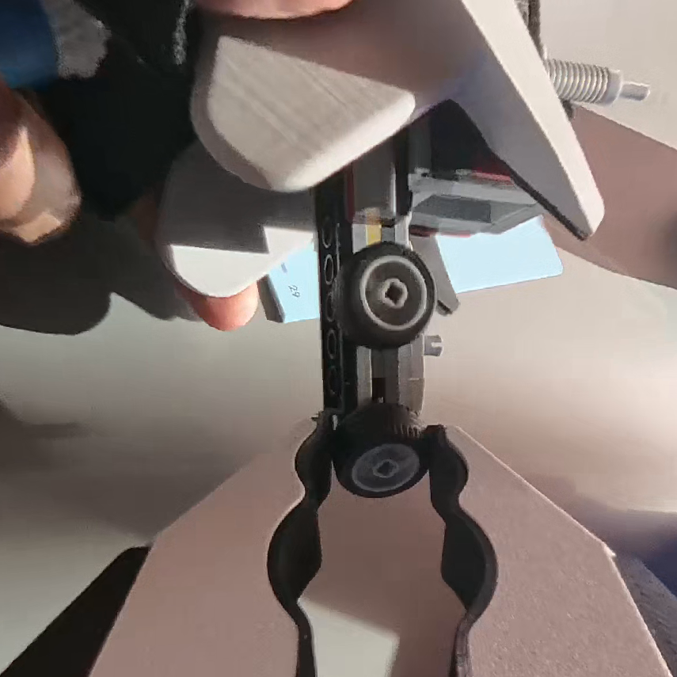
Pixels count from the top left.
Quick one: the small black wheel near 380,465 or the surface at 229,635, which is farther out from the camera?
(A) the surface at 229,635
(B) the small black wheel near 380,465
B
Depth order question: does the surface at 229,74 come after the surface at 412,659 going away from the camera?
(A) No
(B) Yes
A
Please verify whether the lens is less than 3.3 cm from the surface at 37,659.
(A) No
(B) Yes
A
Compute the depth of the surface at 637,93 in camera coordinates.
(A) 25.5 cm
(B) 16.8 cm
B
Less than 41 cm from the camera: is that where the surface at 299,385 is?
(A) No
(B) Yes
B
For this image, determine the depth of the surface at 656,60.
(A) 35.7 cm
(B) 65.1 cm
A
